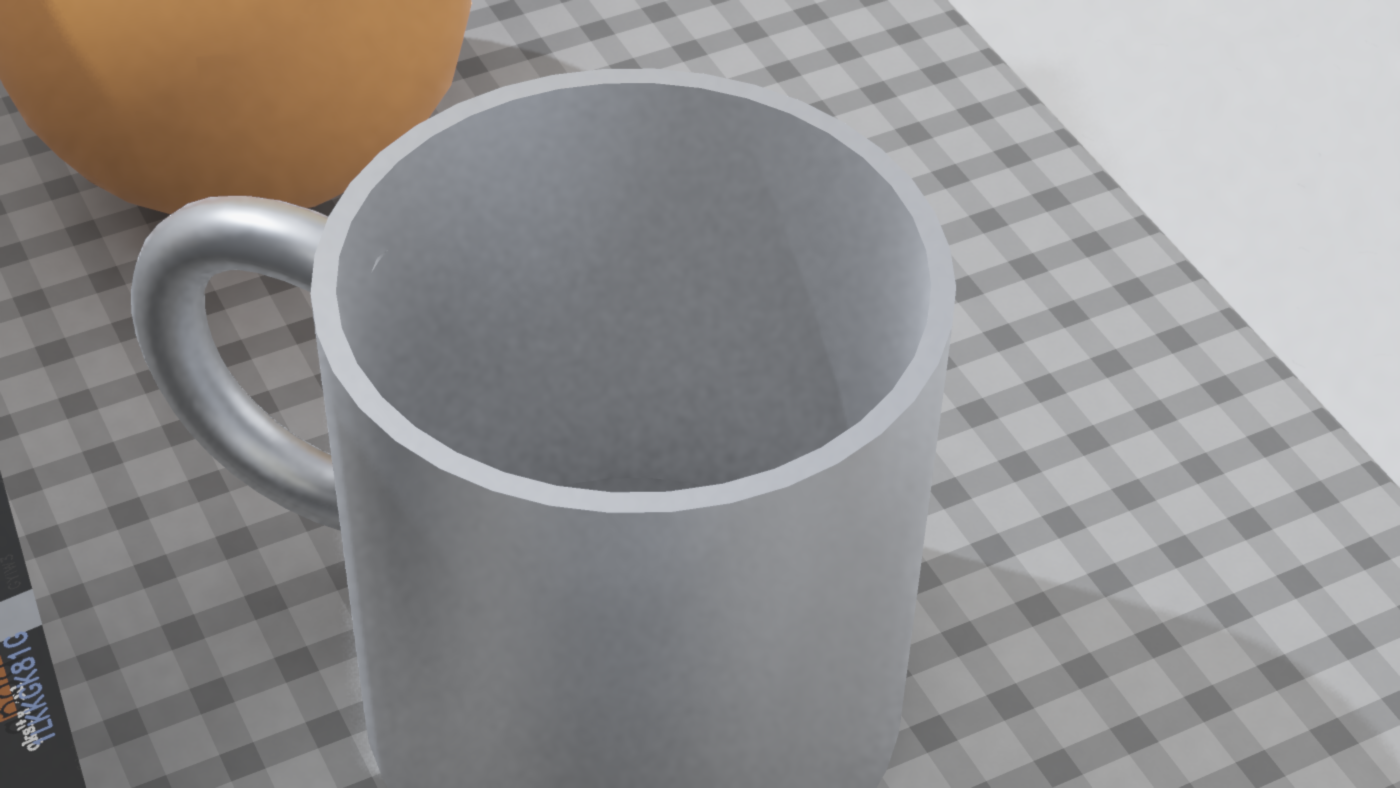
Question: Tell me the distance between the camera and the mug at (606,364).
A. 19.7 cm
B. 10.6 cm
C. 68.2 cm
D. 36.6 cm
Answer: D

Question: What distance separates the mug at (606,364) from pixel (1295,341)?
A. 103.0 cm
B. 61.3 cm
C. 173.1 cm
Answer: A

Question: Please tell me the depth of pixel (1105,506) as seen from the camera.
A. 63.9 cm
B. 38.8 cm
Answer: B

Question: How far would I have to move to get from pixel (522,246) to pixel (551,195) in a straight line, in cm?
Answer: 0.9 cm

Question: Need the closer of pixel (300,330) and pixel (522,246) to the camera.
A. pixel (522,246)
B. pixel (300,330)
Answer: A

Question: Does pixel (1295,341) lie farther from the camera than pixel (551,195)?
A. No
B. Yes
Answer: B

